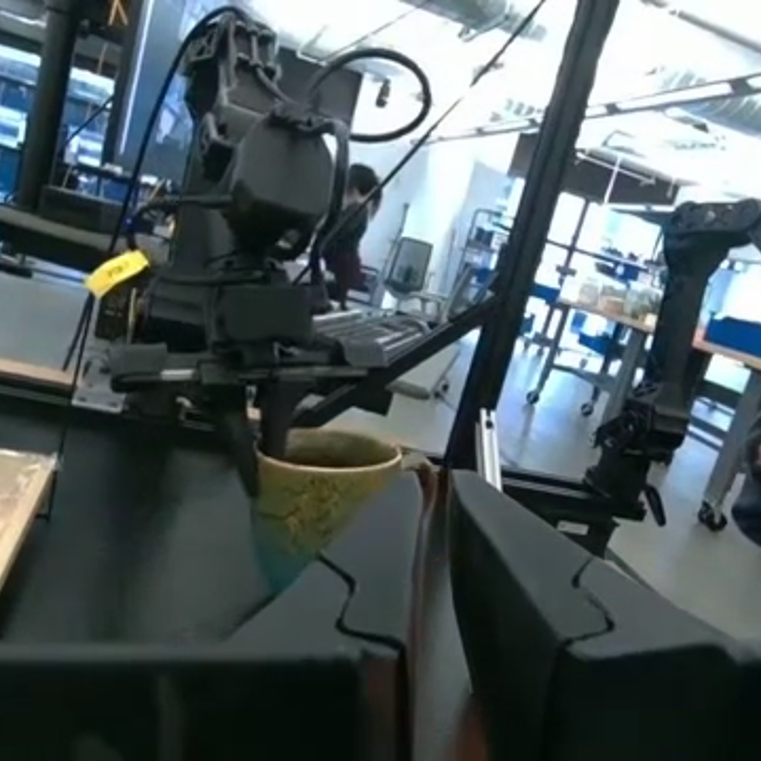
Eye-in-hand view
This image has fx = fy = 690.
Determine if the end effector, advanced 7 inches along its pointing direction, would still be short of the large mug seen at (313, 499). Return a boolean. true
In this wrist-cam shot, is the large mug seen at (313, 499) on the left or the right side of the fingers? left
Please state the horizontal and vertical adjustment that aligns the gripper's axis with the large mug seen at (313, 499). left by 1.9 inches and down by 6.1 inches
